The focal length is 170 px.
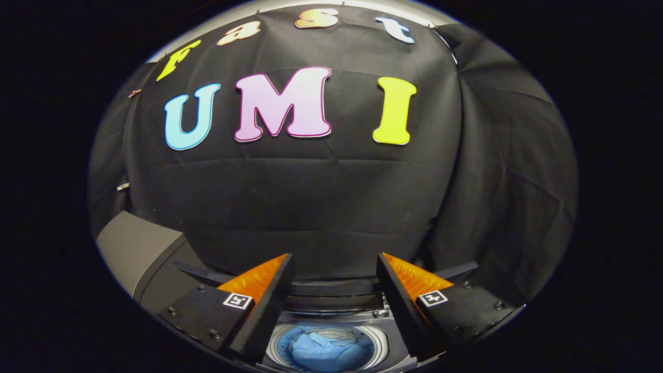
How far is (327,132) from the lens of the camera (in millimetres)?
570

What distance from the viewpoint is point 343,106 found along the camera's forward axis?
20.96 inches

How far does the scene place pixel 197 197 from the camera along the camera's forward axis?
587 millimetres

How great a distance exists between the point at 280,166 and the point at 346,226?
398 millimetres

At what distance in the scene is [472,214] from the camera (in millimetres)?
566

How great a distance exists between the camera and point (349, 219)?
716 mm

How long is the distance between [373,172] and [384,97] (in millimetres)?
346

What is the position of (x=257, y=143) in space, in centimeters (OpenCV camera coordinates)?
(-28.9, -21.1, 55.7)

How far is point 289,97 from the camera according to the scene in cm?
49.8

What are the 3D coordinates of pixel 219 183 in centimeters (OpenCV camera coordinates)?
(-48.3, -5.0, 58.8)

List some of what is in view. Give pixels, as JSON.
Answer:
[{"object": "washing machine", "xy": [380, 339]}, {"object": "raised lid", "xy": [331, 286]}, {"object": "grey box", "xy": [137, 248]}, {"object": "clothes", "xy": [326, 349]}]

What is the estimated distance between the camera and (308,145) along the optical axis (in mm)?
582

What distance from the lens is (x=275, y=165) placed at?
59.9 cm

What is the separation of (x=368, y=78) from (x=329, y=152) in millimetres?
372

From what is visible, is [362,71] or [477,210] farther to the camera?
[477,210]

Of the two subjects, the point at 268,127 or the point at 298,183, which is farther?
the point at 298,183

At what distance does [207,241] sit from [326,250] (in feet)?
2.11
